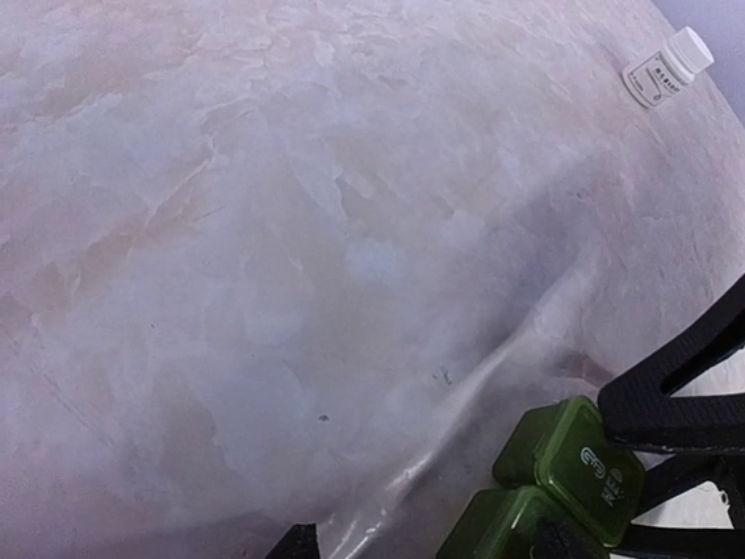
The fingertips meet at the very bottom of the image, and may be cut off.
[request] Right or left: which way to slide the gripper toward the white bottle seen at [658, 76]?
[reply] right
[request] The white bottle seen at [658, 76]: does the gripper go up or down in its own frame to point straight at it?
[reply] up
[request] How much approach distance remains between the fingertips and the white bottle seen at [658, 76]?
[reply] 8.7 in
